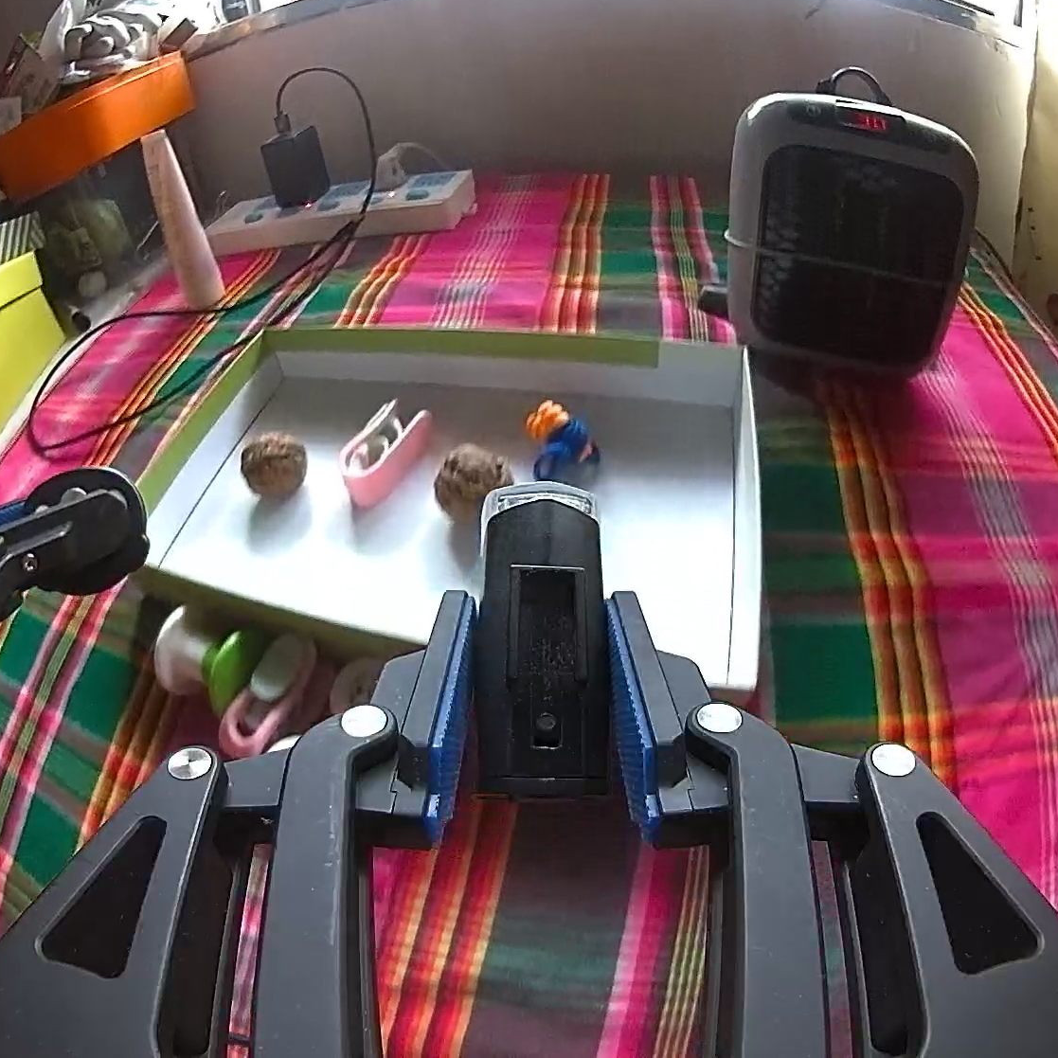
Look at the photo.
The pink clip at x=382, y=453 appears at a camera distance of 24.0 cm.
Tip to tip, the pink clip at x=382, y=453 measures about 4.7 cm.
